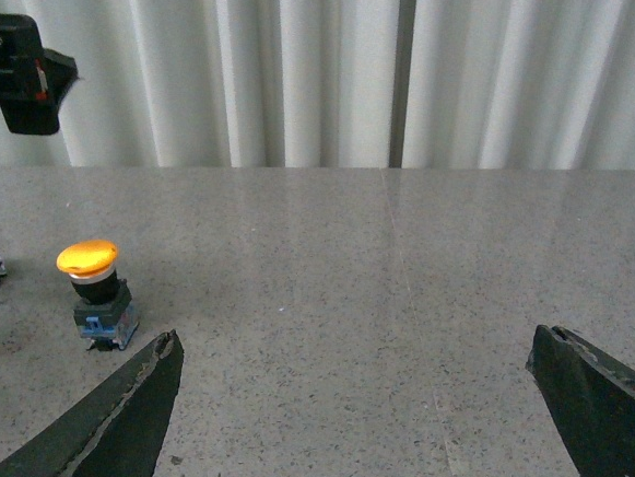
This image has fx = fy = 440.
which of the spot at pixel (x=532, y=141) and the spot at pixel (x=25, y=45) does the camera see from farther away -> spot at pixel (x=532, y=141)
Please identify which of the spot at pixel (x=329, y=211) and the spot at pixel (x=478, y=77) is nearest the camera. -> spot at pixel (x=329, y=211)
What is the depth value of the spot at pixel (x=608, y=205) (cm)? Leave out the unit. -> 55.8
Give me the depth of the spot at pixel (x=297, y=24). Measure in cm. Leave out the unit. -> 58.5
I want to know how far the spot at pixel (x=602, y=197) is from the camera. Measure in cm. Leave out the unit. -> 57.9
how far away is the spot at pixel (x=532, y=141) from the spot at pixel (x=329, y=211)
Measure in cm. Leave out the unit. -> 37.2
